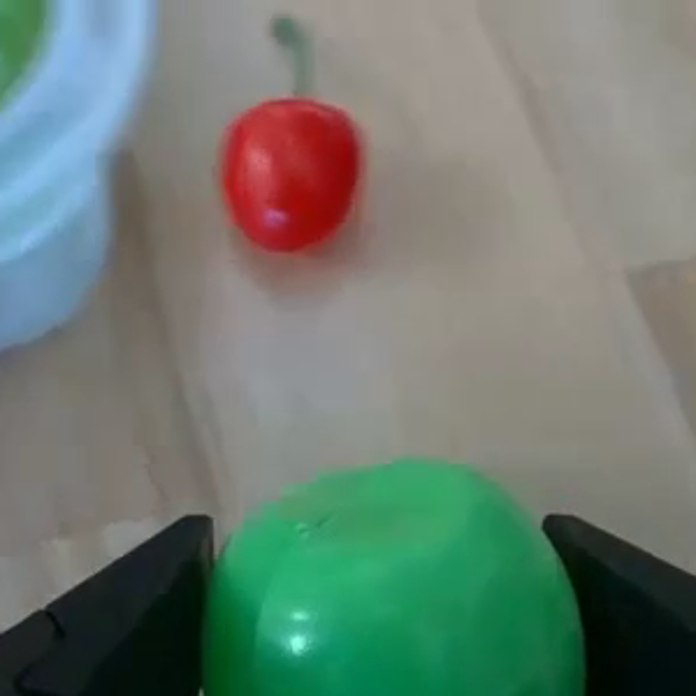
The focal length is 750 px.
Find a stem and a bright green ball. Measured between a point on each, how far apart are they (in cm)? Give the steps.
Stem: pixel (300, 52), depth ~ 15.1 cm
Bright green ball: pixel (393, 639), depth ~ 8.0 cm
Gap across the image ~ 9.9 cm
Depth gap = 15.1 - 8.0 = 7.1 cm
Total distance = sqrt(gap across the image**2 + depth gap**2) = sqrt(9.9**2 + 7.1**2) = 12.2 cm
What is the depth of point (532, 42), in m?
0.155
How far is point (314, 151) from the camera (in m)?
0.124
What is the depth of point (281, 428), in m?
0.130
